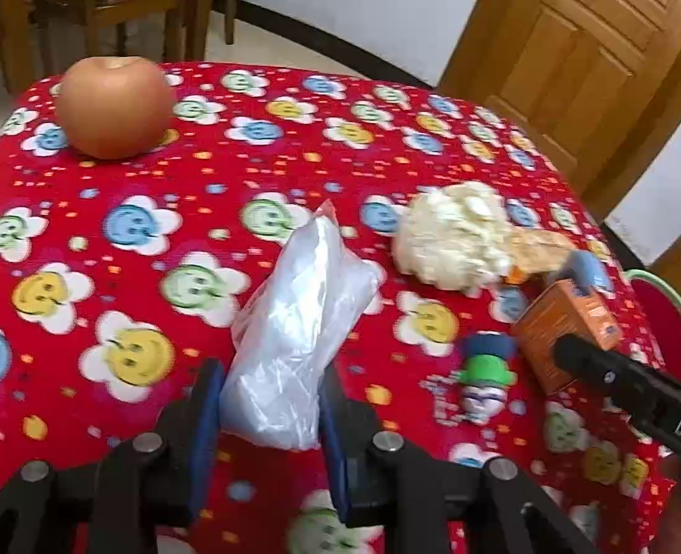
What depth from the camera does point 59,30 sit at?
43.06 inches

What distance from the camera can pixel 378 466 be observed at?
0.246 feet

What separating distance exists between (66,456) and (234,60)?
5.587ft

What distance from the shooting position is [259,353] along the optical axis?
0.318ft

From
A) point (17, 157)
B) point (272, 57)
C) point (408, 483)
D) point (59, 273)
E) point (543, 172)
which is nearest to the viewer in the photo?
point (408, 483)

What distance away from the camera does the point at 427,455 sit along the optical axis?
0.249ft

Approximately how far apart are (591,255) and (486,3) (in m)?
1.545

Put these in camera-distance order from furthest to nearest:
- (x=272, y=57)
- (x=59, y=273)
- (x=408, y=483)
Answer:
(x=272, y=57) > (x=59, y=273) > (x=408, y=483)

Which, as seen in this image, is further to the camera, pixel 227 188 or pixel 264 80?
pixel 264 80

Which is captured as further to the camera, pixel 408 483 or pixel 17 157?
pixel 17 157

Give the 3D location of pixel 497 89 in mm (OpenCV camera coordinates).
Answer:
(800, -890, 1601)

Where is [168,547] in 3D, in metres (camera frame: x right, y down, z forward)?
(-0.056, 0.098, 0.102)

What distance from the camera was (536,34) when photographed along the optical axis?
1328mm

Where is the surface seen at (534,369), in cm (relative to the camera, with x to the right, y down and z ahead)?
(11.7, 5.3, 20.2)

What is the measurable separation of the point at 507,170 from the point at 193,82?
0.300 m

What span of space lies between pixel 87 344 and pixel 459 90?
1843 millimetres

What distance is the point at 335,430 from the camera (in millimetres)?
86

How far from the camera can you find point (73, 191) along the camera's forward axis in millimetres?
173

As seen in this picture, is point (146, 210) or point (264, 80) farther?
point (264, 80)

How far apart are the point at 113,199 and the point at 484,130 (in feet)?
1.218

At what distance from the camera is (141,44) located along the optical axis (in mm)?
1334

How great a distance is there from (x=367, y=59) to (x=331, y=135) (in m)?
1.646

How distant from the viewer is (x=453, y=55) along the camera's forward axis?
1411 mm
